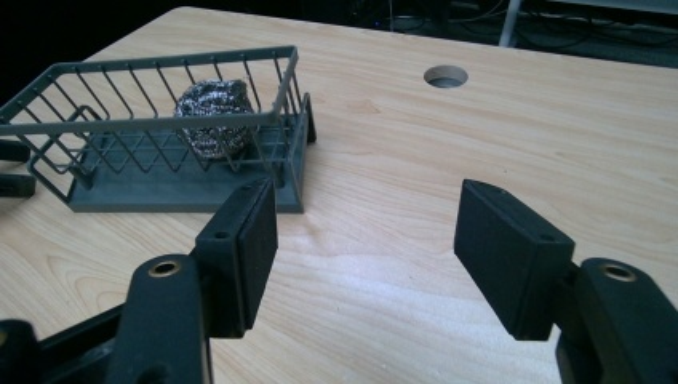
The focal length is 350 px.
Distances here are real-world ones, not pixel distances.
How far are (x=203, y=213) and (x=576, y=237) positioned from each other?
300mm

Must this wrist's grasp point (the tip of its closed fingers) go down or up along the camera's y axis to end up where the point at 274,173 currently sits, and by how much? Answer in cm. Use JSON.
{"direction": "up", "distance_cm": 2.1}

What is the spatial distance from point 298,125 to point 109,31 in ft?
3.01

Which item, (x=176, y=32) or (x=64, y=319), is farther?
(x=176, y=32)

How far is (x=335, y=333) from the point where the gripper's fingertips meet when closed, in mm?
146

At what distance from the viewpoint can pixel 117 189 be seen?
1.052 feet

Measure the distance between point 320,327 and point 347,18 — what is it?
1727 millimetres

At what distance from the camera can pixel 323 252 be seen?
269mm

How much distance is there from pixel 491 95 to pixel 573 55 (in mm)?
1521

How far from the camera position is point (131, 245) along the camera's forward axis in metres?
0.30

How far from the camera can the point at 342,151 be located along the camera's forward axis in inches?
13.46

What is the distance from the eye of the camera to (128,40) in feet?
1.93

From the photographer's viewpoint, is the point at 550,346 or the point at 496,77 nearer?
the point at 550,346

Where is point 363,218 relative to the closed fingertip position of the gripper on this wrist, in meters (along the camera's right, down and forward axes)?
(0.012, 0.015, 0.173)

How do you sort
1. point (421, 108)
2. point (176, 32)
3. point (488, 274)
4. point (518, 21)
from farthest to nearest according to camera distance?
point (518, 21), point (176, 32), point (421, 108), point (488, 274)

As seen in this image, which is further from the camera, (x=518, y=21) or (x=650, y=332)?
(x=518, y=21)

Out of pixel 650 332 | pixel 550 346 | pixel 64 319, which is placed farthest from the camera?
pixel 64 319

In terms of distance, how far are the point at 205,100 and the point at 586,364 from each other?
0.26 metres

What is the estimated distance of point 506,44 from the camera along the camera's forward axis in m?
1.47

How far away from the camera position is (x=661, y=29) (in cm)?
156.0

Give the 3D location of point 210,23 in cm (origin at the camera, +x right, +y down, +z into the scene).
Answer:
(-22.0, -28.9, 59.3)

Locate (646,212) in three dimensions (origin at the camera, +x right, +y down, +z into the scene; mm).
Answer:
(232, 15, 259)

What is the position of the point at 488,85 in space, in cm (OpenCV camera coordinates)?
(16.6, -11.7, 38.3)

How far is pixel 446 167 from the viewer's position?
31.2cm

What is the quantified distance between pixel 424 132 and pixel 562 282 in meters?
0.29

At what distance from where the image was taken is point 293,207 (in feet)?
0.95

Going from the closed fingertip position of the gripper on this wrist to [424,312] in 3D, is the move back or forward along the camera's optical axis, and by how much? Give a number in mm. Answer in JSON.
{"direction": "forward", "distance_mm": 119}
